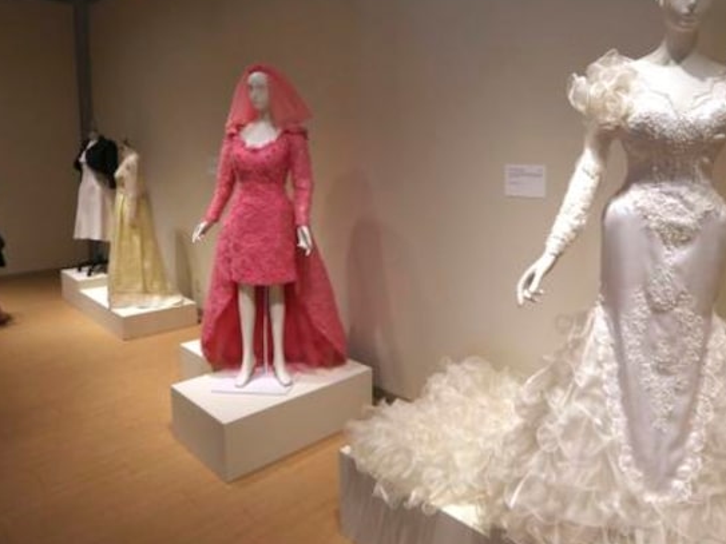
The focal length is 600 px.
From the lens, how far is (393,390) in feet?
10.7

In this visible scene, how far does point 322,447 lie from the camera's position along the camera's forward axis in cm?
289

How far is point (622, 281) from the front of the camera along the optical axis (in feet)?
4.93

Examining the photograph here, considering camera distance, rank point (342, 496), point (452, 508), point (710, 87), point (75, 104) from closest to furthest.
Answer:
point (710, 87) → point (452, 508) → point (342, 496) → point (75, 104)

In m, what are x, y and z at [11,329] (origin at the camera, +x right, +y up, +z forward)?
(-2.59, -0.43, 4.85)

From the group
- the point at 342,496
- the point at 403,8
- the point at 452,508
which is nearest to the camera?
the point at 452,508

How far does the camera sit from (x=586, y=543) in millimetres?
1498

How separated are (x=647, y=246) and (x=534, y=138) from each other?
100 centimetres

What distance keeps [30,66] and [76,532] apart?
18.7ft

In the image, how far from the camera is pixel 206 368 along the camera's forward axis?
3325 millimetres

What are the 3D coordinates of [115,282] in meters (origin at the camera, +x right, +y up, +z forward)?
(-1.82, -0.08, 4.75)

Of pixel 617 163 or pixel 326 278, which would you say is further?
pixel 326 278

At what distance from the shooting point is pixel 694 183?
1440 mm

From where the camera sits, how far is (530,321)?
2510mm

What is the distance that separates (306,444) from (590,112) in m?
2.03

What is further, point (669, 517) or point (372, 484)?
point (372, 484)

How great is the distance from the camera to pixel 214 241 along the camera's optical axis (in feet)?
15.8

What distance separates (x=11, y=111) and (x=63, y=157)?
2.05 feet

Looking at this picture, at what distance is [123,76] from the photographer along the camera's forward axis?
5980 millimetres

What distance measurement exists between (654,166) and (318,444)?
2.04 m

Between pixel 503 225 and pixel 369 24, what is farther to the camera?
pixel 369 24

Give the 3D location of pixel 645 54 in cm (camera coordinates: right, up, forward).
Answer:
(96, 74, 195)

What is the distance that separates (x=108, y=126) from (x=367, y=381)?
4.70m
